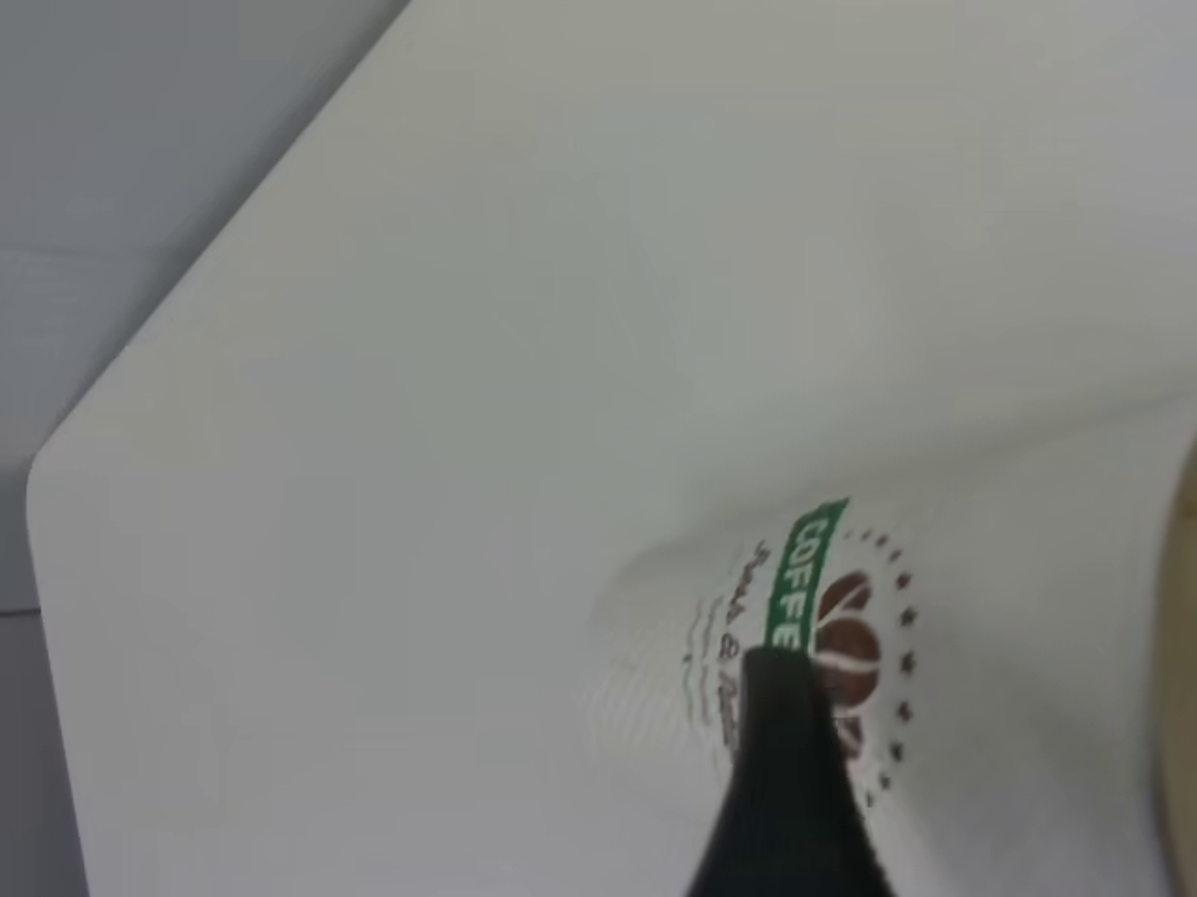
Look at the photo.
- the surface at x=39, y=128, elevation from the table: 70mm
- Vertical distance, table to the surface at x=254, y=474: 0mm
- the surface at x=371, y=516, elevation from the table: 0mm
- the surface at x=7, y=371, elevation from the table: 28mm
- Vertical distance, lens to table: 239mm
